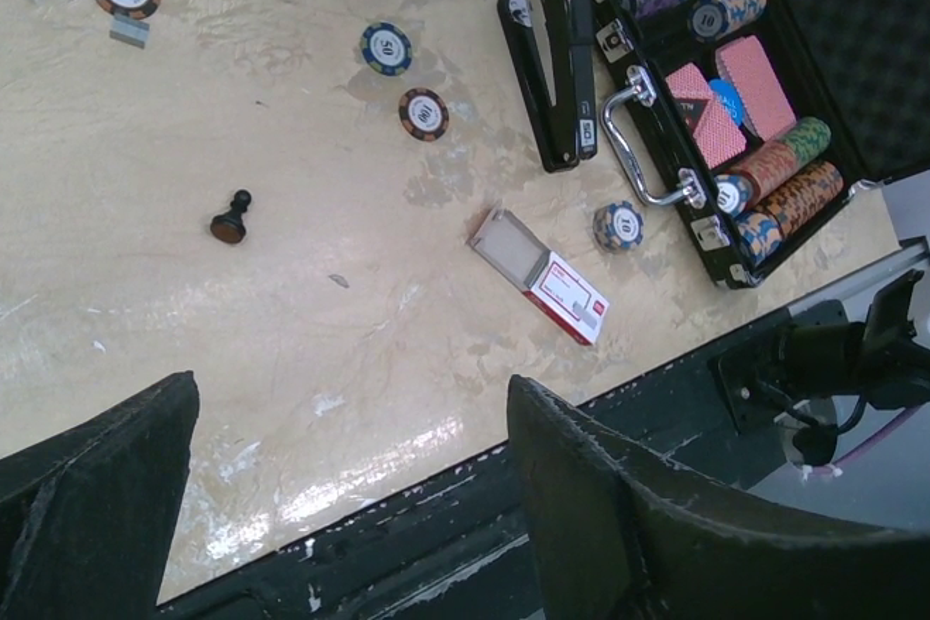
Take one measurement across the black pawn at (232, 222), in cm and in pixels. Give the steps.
True size ≈ 3.0 cm
Endpoints: (219, 238), (251, 202)
Apparent size = √((251 - 219)² + (238 - 202)²) = 48 px
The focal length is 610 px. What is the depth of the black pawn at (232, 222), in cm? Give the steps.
Distance = focal length · true size / apparent size = 610 · 3.0 / 48 = 38.1 cm
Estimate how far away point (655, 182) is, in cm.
52.8
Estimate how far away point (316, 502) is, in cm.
36.6
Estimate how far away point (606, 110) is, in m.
0.505
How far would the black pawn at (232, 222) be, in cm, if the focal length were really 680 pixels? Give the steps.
Distance = focal length · true size / apparent size = 680 · 3.0 / 48 = 42.5 cm
